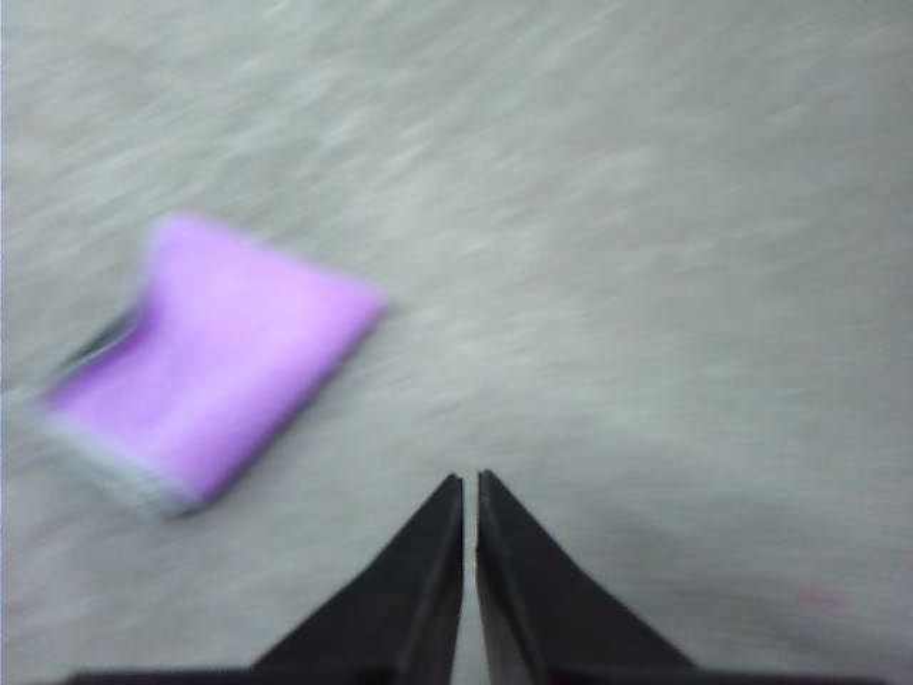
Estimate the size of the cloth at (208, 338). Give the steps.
True size ≈ 13.4 cm
Opposite edges: (93, 472), (284, 251)
Apparent size = sqrt((284 - 93)^2 + (472 - 251)^2) = 292 px
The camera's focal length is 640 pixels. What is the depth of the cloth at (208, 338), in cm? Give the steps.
Distance = focal length * true size / apparent size = 640 * 13.4 / 292 = 29.4 cm
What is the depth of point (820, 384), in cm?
26.4
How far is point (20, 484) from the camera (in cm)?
29.3
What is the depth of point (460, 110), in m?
0.421
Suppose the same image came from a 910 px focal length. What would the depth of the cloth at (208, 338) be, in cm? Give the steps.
Distance = focal length * true size / apparent size = 910 * 13.4 / 292 = 41.8 cm
